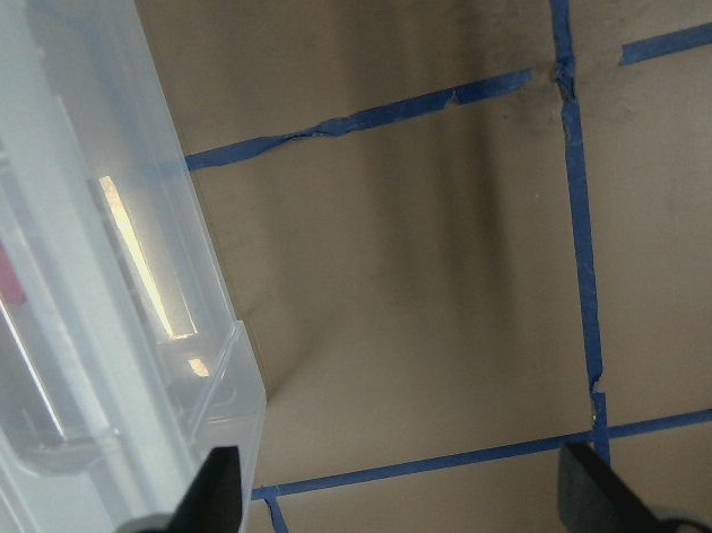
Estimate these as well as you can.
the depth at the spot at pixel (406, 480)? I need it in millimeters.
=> 373 mm or so.
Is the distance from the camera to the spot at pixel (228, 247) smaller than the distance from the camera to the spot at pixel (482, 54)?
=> No
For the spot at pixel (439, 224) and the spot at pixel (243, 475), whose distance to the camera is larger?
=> The farther one is the spot at pixel (243, 475).
